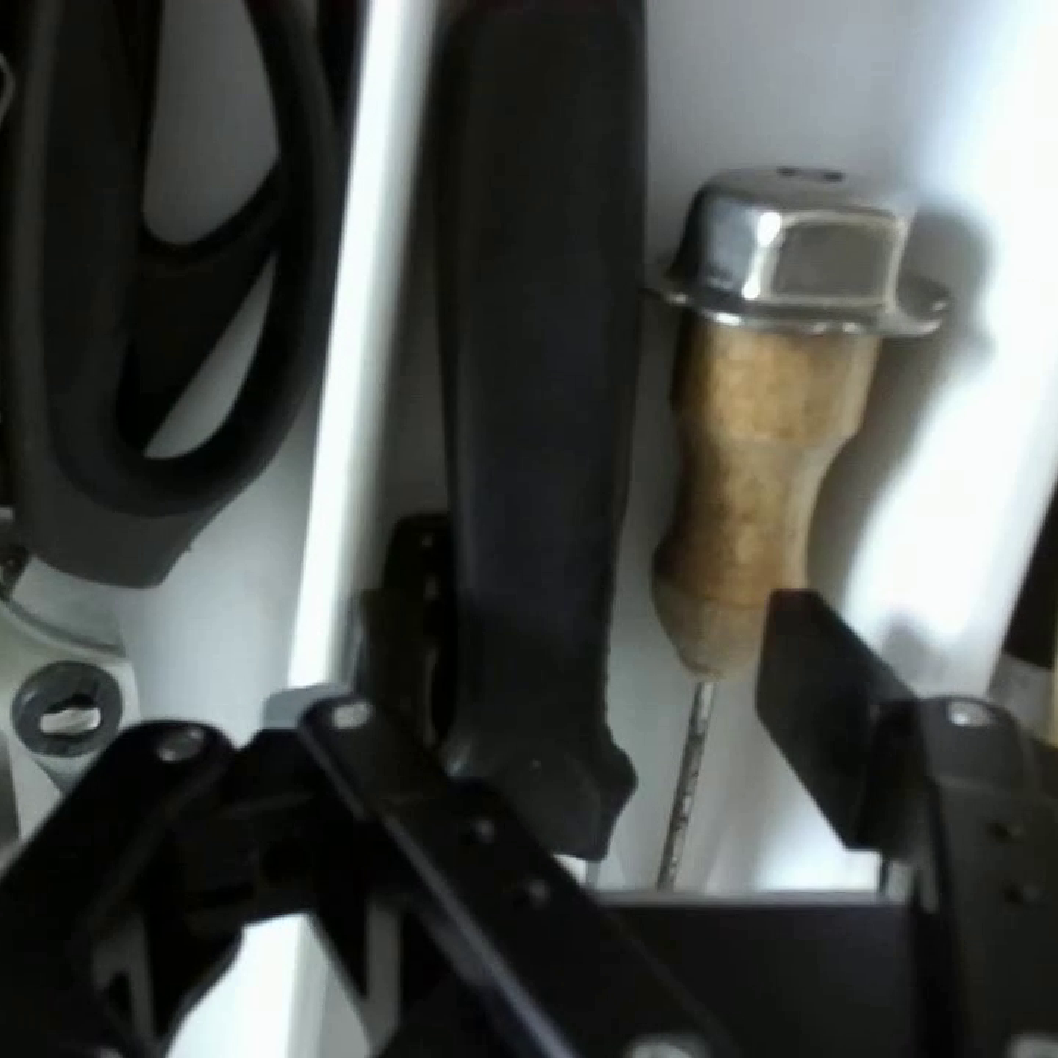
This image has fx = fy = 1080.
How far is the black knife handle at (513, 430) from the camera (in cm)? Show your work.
Real size ≈ 2.7 cm
Opposite edges: (445, 430), (632, 430)
Size in pixels = 632 − 445 = 187 px
Distance = focal length × real size / size in pixels = 1080 × 2.7 / 187 = 15.6 cm
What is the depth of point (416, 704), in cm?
13.7
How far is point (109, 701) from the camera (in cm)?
18.8
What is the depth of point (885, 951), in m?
0.089
